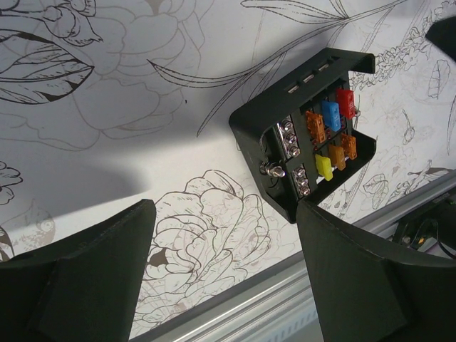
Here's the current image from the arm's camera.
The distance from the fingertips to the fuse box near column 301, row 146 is 2.6 inches.
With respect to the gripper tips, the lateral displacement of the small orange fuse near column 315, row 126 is 2.3 inches to the right.
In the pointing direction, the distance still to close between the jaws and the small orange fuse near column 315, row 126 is 1.7 inches.
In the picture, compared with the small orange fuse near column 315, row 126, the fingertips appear lower.
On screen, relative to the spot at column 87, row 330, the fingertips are higher.
